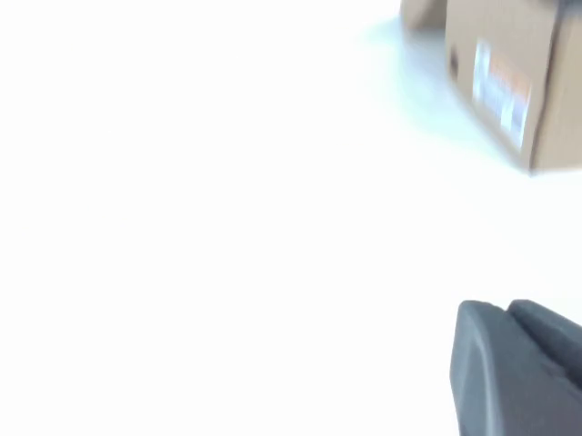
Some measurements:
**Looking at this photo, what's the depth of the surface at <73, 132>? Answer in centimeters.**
Roughly 52.6 centimeters.

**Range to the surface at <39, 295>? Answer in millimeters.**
About 343 millimeters.

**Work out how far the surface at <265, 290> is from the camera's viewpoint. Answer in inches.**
It's about 12.8 inches away.

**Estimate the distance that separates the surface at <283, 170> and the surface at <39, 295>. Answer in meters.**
Looks like 0.195 meters.

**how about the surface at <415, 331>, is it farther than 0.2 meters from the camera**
Yes

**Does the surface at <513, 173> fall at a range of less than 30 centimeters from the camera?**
No

